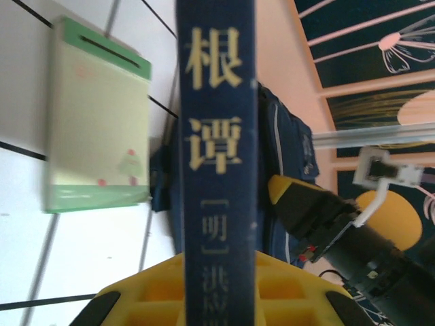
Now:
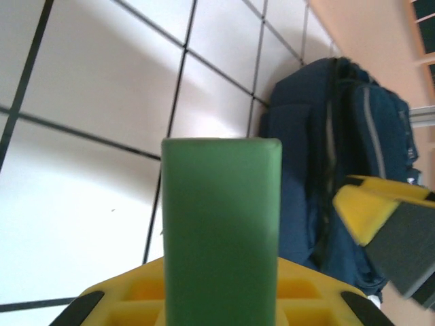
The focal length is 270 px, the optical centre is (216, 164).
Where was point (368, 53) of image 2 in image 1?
[280, 82]
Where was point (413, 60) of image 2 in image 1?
[314, 93]
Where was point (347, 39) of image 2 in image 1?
[262, 69]
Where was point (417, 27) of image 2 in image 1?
[315, 66]
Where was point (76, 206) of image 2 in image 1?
out of view
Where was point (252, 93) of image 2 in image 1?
[168, 109]
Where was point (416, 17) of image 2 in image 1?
[313, 57]
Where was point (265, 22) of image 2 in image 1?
hidden
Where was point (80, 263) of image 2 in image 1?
out of view
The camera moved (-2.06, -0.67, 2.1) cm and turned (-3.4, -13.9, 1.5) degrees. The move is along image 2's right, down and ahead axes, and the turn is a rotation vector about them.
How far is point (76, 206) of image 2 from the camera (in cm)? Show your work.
Match in image 1: out of view, so can't triangulate
Estimated depth ≈ 16.5 cm
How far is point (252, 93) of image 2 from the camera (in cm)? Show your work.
Match in image 1: (168, 109)
Lens distortion: small
Corrected for the turn = (168, 109) rotated by (3.4, 13.9, -1.5) degrees = (232, 93)
Disparity in x = 232 − 252 = -20 px
Pixels from centre = 232 − 216 = 16 px
Depth = (focal length × move right − pixels from centre × move ahead) / disparity = (270 × (-2.06) − 16 × 2.1) / (-20) = (-556.2 − 33.6) / (-20) = -589.8 / (-20) = 29.5 cm
